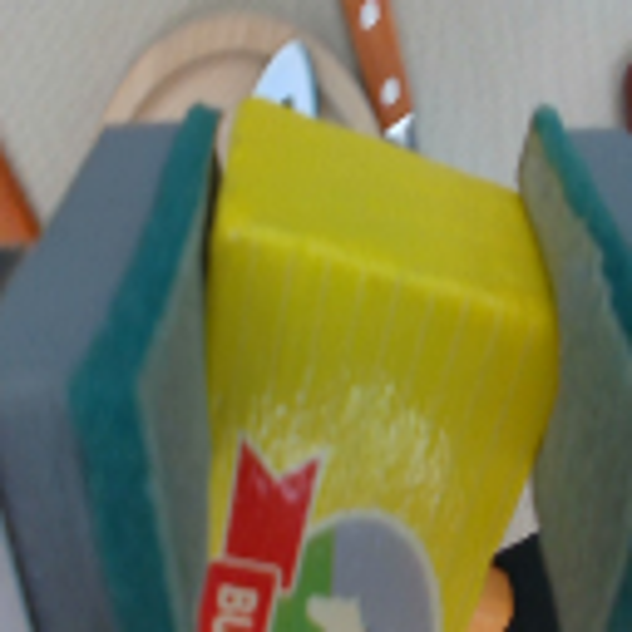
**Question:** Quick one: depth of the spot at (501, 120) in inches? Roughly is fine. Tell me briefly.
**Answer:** Looks like 9 inches.

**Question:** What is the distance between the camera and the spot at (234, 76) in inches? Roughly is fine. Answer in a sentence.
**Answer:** I'd estimate 9 inches.

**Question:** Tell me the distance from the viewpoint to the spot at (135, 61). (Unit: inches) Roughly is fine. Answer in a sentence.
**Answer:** It's about 9 inches away.

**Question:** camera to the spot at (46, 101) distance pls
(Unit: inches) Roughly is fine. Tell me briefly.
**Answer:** Roughly 10 inches from the viewpoint.

